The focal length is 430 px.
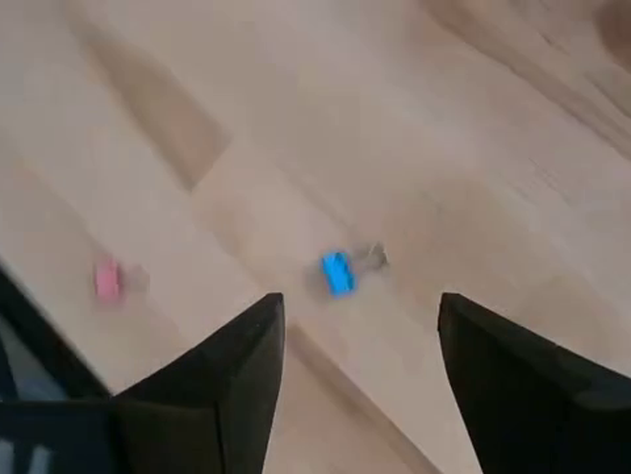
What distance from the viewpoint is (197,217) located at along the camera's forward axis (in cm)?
18.6

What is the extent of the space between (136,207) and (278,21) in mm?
101

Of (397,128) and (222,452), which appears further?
(397,128)

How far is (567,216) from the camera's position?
0.144m

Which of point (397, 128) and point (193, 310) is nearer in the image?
point (397, 128)

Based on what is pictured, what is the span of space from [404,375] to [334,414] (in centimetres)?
3.4

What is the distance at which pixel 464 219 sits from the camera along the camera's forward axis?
15.4 cm

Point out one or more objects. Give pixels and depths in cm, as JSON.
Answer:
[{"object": "small blue clip", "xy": [339, 274], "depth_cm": 16.5}]

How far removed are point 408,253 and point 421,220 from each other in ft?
0.044

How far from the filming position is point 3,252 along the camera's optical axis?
8.67 inches

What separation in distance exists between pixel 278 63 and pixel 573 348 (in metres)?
0.153

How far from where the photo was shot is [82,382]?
21.1cm

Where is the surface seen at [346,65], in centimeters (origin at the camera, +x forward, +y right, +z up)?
(16.2, 1.2, 6.5)

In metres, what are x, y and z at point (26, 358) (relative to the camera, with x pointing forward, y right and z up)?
(0.220, -0.148, -0.063)

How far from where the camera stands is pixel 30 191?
0.696 feet

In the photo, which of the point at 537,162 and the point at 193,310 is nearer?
the point at 537,162

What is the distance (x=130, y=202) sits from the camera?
0.640 feet

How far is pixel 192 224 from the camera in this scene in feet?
0.611
